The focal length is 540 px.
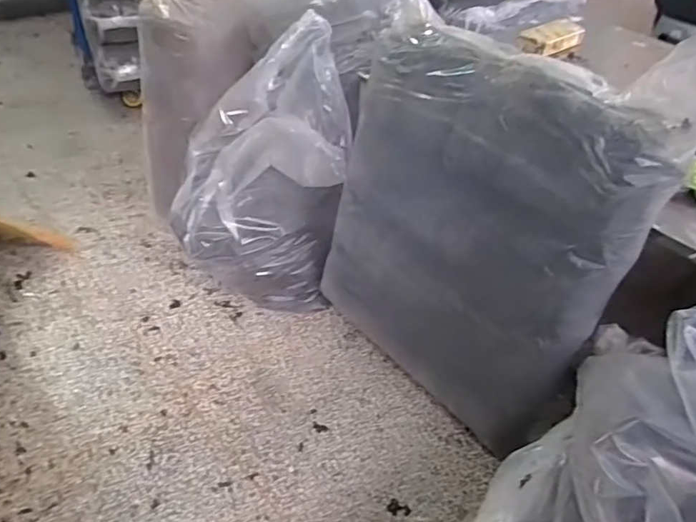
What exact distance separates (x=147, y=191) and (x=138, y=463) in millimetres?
1170

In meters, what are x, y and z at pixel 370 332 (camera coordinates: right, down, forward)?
(0.069, 0.216, 1.618)

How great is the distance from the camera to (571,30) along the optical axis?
5.524ft

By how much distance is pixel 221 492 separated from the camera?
1.306 m

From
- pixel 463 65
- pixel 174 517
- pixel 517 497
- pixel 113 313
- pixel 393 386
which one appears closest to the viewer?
pixel 517 497

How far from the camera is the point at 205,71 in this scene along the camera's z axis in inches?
65.70

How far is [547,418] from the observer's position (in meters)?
1.341

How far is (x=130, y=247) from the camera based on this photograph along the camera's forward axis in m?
1.941

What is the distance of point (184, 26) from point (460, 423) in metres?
1.336

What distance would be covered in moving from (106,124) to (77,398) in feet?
5.101

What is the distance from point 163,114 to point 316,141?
20.61 inches

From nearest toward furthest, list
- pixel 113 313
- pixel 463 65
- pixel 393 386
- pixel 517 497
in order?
pixel 517 497 < pixel 463 65 < pixel 393 386 < pixel 113 313

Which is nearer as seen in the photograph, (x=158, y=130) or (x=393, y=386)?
(x=393, y=386)

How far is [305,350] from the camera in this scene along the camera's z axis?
64.83 inches

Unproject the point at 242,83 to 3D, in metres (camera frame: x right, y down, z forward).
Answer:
(-0.307, -0.519, 1.570)

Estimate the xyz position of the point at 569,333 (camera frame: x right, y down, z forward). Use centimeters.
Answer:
(47.2, 15.3, 113.2)

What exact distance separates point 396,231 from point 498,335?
0.356 m

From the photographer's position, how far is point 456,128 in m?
1.135

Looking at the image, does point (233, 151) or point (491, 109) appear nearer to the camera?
point (491, 109)

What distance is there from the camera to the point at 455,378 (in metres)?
1.420

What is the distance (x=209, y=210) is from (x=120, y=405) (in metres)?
0.606

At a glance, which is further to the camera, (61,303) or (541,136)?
(61,303)

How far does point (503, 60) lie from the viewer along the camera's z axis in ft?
3.540
